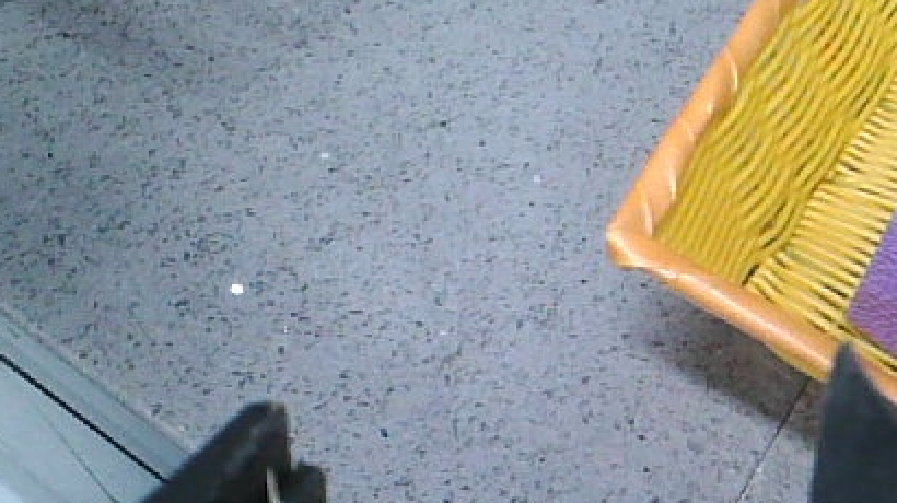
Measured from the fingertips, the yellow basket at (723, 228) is 24 cm away.
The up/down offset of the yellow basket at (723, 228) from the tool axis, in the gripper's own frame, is 7 cm down.
